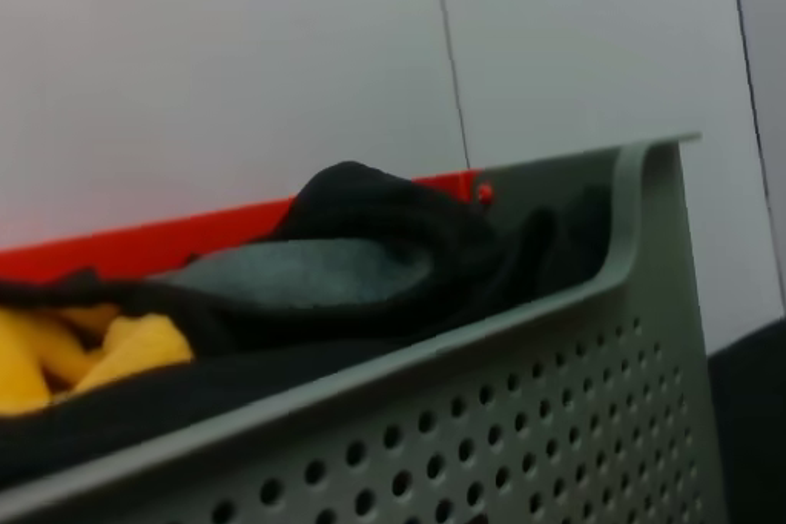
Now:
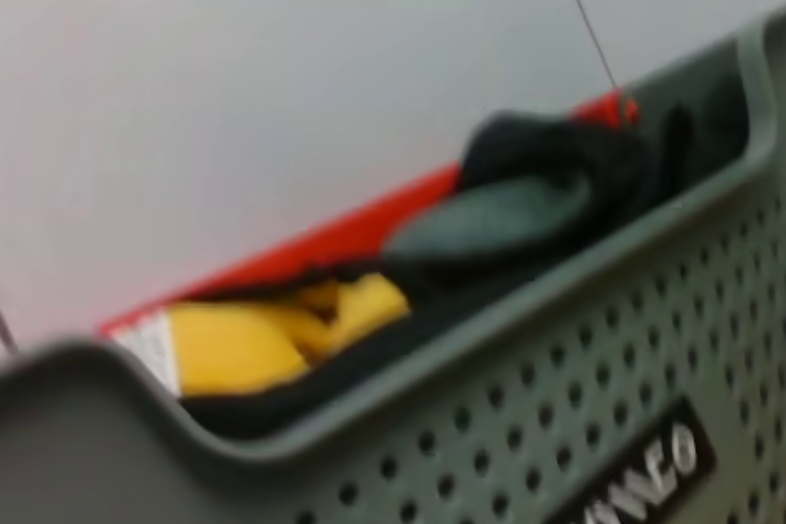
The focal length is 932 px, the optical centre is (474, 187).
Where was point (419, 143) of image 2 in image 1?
[252, 171]
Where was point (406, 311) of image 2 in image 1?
[188, 358]
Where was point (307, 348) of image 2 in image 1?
[55, 375]
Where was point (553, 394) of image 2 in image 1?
[338, 498]
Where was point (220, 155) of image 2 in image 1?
[19, 128]
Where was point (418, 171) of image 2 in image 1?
[243, 200]
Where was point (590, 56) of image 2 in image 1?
[451, 128]
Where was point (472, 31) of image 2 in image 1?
[338, 70]
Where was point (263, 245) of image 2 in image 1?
[42, 240]
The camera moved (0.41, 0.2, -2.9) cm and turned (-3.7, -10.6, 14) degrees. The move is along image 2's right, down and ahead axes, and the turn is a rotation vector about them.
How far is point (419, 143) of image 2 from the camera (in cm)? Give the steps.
Same point in image 1: (252, 171)
Lens distortion: small
Corrected for the turn = (252, 171) rotated by (3.7, 10.6, -14) degrees = (422, 145)
Disparity in x = 422 − 419 = 3 px, too small to triangulate
Depth ≈ 50.3 cm
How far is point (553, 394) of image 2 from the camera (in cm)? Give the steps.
Same point in image 1: (338, 498)
Lens distortion: small
Corrected for the turn = (338, 498) rotated by (3.7, 10.6, -14) degrees = (581, 434)
Disparity in y = 434 − 394 = 40 px
Pixels from centre = 434 − 187 = 247 px
Depth = (focal length × move down − pixels from centre × move ahead) ÷ disparity = (932 × 0.2 − 247 × (-2.9)) ÷ 40 = (186.4 − (-716.3)) ÷ 40 = 902.7 ÷ 40 = 22.6 cm
